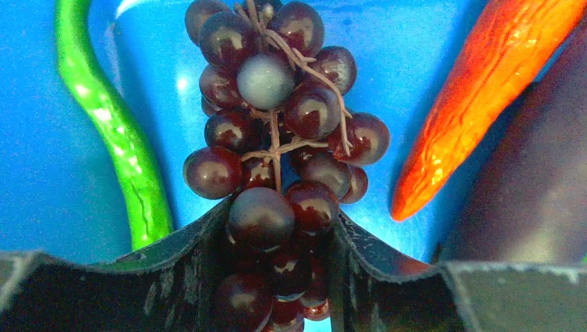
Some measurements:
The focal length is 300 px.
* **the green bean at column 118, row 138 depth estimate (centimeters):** 14
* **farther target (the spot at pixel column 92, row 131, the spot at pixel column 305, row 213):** spot at pixel column 92, row 131
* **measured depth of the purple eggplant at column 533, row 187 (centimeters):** 11
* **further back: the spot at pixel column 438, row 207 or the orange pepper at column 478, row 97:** spot at pixel column 438, row 207
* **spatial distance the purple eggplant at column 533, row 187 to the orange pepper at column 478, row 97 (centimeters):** 4
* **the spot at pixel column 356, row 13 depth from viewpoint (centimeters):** 14
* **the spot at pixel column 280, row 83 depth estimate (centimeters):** 10
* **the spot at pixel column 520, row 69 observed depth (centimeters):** 12
